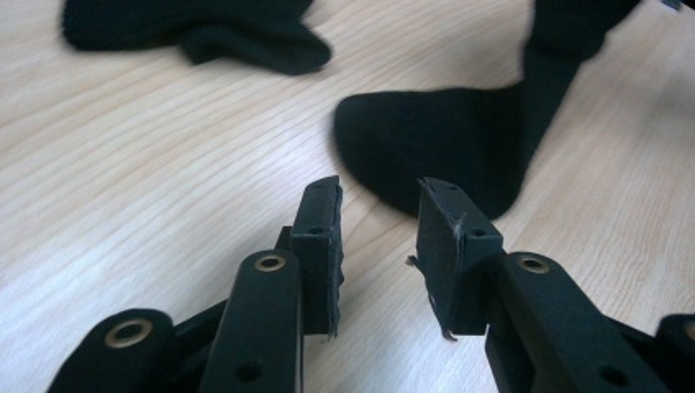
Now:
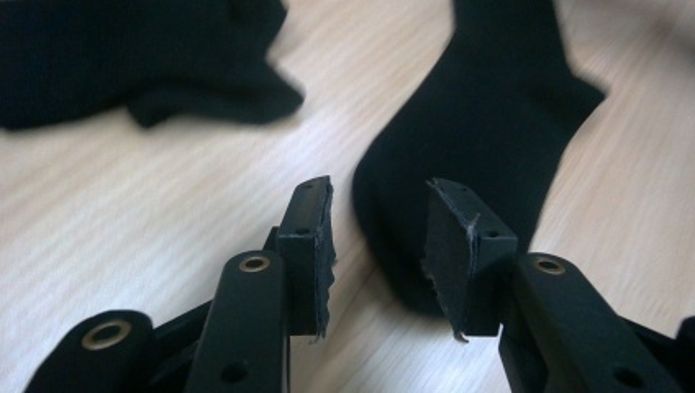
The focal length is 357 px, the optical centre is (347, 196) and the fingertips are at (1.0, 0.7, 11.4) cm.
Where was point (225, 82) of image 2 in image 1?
[267, 30]
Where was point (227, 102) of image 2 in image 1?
[266, 48]
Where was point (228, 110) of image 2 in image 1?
[266, 57]
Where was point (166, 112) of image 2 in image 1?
[213, 53]
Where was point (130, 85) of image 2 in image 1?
[187, 22]
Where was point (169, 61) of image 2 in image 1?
[223, 5]
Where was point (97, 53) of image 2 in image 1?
out of view
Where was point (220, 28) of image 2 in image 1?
out of view
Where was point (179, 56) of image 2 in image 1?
[231, 3]
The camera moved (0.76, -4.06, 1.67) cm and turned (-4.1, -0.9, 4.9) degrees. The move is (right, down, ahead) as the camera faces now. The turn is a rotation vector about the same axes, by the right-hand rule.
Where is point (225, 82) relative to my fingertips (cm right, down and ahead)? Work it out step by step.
In image 1: (267, 30)
Lens distortion: small
With the camera's turn undone = (267, 30) rotated by (4.1, 0.9, -4.9) degrees = (255, 6)
Shift in y = 6 − 82 = -76 px
Pixels from centre = 6 − 196 = -190 px
Depth = (focal length × move down − pixels from centre × move ahead) ÷ shift = (357 × (-4.06) − (-190) × 1.67) ÷ (-76) = (-1449.42 − (-317.3)) ÷ (-76) = -1132.12 ÷ (-76) = 14.9 cm
Right of the camera = (x − centre x) × depth ÷ focal length = (225 − 347) × 14.9 ÷ 357 = -5.1 cm
Down from the camera = (y − centre y) × depth ÷ focal length = (82 − 196) × 14.9 ÷ 357 = -4.8 cm
From the fingertips = (right, down, depth) − fingertips = (-5.1, -4.8, 14.9) − (1.0, 0.7, 11.4) = (-6.1, -5.5, 3.5) cm
If I closed now, would that point be between the fingertips? no
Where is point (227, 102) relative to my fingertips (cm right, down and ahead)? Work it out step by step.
In image 1: (266, 48)
Lens distortion: small
With the camera's turn undone = (266, 48) rotated by (4.1, 0.9, -4.9) degrees = (256, 25)
Shift in y = 25 − 102 = -77 px
Pixels from centre = 25 − 196 = -171 px
Depth = (focal length × move down − pixels from centre × move ahead) ÷ shift = (357 × (-4.06) − (-171) × 1.67) ÷ (-77) = (-1449.42 − (-285.57)) ÷ (-77) = -1163.85 ÷ (-77) = 15.1 cm
Right of the camera = (x − centre x) × depth ÷ focal length = (227 − 347) × 15.1 ÷ 357 = -5.1 cm
Down from the camera = (y − centre y) × depth ÷ focal length = (102 − 196) × 15.1 ÷ 357 = -4.0 cm
From the fingertips = (right, down, depth) − fingertips = (-5.1, -4.0, 15.1) − (1.0, 0.7, 11.4) = (-6.1, -4.7, 3.7) cm
If I closed now, would that point be between the fingertips? no
